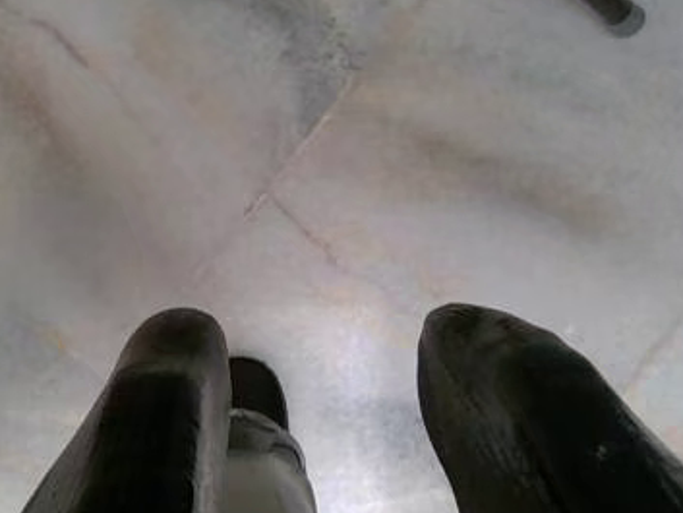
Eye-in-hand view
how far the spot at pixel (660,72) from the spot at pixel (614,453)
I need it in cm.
about 69.5 centimetres
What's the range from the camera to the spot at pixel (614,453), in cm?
about 6.8 centimetres
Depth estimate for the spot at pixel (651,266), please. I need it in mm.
about 681 millimetres
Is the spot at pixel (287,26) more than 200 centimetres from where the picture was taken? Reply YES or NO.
NO
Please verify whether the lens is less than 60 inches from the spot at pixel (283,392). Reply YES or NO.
YES
